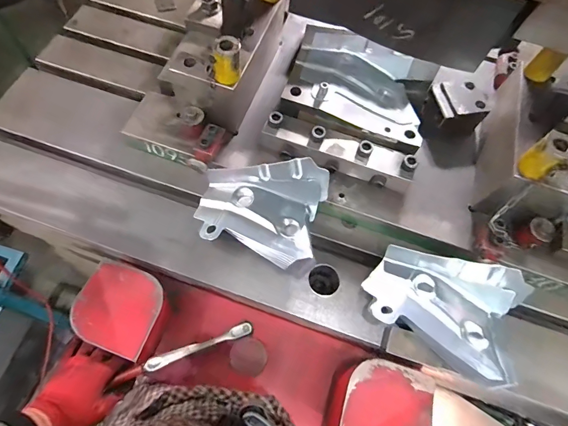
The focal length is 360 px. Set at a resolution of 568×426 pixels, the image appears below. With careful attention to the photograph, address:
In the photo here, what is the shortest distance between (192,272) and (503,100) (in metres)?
0.605

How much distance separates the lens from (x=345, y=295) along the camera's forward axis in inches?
22.71

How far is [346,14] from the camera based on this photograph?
0.431m

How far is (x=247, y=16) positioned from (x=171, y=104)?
0.203m

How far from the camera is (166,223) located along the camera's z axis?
0.595 meters

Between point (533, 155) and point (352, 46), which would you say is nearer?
point (533, 155)

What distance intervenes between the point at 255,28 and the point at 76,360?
22.18 inches

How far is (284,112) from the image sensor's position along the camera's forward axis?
0.603 m

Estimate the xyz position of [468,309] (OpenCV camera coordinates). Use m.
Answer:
(0.270, 0.142, 0.541)

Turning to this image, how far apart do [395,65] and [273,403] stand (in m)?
0.573

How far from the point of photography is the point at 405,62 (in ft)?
2.095

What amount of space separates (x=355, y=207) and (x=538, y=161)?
0.251 m

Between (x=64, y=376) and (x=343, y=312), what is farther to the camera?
(x=343, y=312)

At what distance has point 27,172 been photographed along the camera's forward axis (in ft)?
1.895

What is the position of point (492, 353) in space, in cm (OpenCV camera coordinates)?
(28.1, 19.1, 50.1)

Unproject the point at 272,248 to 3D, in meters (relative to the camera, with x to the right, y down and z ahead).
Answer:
(-0.017, 0.053, 0.528)

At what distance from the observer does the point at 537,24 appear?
1.379 ft

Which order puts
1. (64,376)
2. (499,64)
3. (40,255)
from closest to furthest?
(64,376), (499,64), (40,255)

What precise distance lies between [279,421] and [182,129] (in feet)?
1.589

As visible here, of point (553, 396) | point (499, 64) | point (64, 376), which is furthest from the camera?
point (499, 64)

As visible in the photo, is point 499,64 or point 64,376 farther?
point 499,64

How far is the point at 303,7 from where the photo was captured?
42.9 cm

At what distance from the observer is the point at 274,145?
60.5 cm
